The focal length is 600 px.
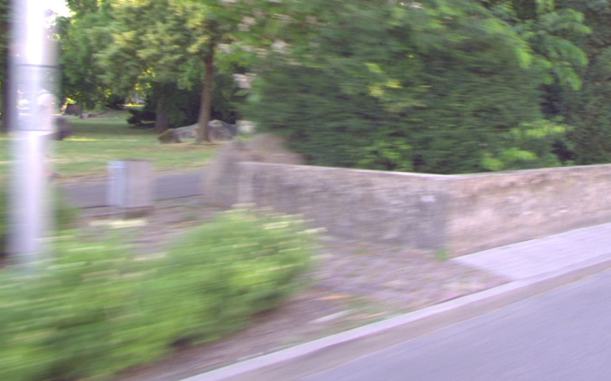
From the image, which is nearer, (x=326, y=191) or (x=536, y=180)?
(x=326, y=191)

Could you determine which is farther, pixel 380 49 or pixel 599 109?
pixel 599 109

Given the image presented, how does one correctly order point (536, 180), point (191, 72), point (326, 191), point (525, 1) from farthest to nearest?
point (191, 72), point (525, 1), point (536, 180), point (326, 191)

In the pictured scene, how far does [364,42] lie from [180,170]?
7.43m

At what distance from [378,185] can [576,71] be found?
5.45m

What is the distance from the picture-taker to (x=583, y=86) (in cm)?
1139

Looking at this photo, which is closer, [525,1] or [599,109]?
[599,109]

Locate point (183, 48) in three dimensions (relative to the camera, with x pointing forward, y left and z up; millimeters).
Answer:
(19466, 3966, 4462)

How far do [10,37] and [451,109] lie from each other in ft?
93.1

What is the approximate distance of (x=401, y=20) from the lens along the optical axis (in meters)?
6.98

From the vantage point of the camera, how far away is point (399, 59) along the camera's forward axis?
765 cm

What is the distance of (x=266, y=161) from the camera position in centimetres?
694

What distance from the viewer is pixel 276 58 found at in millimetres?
8244

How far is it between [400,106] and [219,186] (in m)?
2.63

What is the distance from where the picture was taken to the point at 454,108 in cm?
759

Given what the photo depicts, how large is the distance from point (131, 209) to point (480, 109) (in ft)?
16.0

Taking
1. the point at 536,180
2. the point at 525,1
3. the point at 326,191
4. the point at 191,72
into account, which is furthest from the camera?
the point at 191,72

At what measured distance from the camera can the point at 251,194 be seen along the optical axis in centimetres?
697

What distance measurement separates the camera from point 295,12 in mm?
9617

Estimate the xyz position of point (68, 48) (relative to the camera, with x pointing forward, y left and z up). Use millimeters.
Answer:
(30275, 11901, 6936)

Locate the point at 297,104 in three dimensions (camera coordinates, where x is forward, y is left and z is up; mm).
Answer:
(7845, 96, 1085)

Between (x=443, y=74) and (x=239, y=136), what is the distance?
2.91m

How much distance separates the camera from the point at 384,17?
24.5ft
